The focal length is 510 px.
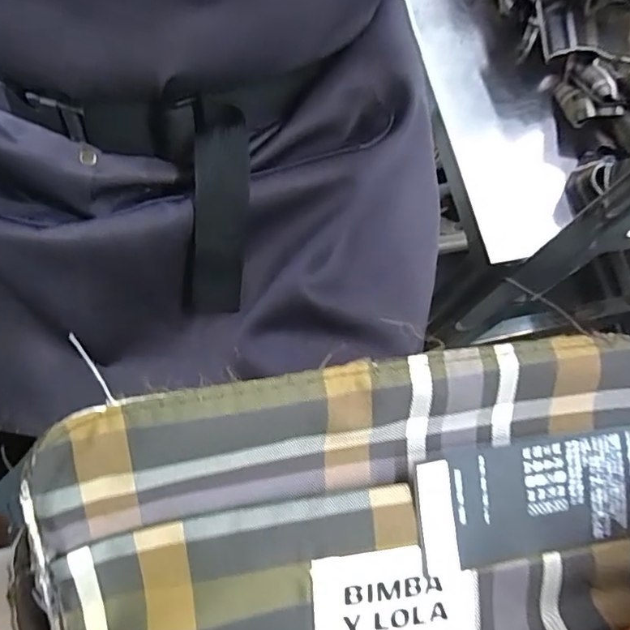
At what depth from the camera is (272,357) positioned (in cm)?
33.6

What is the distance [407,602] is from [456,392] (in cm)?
6.4

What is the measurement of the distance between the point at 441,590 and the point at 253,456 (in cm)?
7.1

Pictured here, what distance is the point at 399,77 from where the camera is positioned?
14.44 inches

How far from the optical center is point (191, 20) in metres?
0.28

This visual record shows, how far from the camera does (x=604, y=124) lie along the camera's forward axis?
0.65 metres

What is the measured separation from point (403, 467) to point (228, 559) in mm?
59

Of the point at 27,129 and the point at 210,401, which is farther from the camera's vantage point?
the point at 27,129

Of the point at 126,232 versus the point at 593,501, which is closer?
the point at 593,501

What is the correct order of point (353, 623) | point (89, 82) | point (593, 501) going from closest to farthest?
point (353, 623), point (593, 501), point (89, 82)

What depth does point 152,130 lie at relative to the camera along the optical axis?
0.33 meters

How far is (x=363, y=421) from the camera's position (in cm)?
14.5

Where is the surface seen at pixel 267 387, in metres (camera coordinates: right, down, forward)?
(-0.013, 0.020, 0.134)

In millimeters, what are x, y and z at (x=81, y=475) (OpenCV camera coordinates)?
(-59, 40, 116)

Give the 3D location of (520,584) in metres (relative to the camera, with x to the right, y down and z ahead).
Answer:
(0.063, 0.084, 0.154)

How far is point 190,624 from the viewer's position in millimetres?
126

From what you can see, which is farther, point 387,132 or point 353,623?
point 387,132

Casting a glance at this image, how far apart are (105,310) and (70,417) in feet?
0.83

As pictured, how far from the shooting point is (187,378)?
38.0cm

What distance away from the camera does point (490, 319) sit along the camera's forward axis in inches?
27.21

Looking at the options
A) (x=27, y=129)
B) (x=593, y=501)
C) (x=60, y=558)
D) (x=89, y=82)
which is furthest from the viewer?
(x=27, y=129)

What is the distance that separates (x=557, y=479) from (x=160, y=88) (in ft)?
0.90

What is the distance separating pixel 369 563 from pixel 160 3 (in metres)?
0.27
